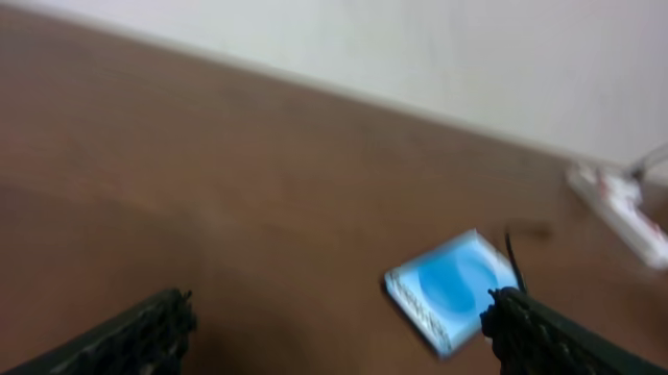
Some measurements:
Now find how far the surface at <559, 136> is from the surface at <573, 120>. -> Close to 4.2 centimetres.
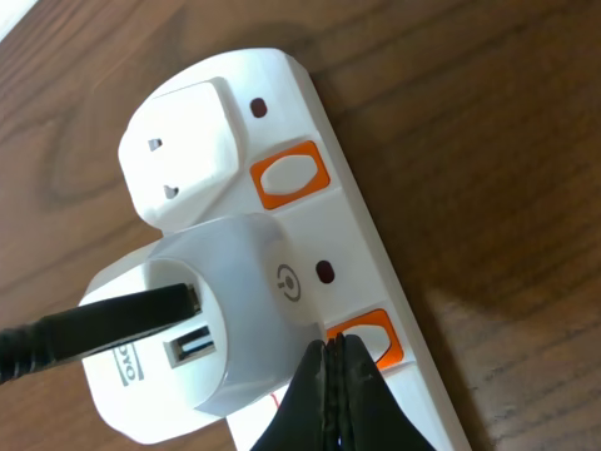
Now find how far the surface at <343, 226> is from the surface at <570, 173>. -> Close to 6.6 centimetres.
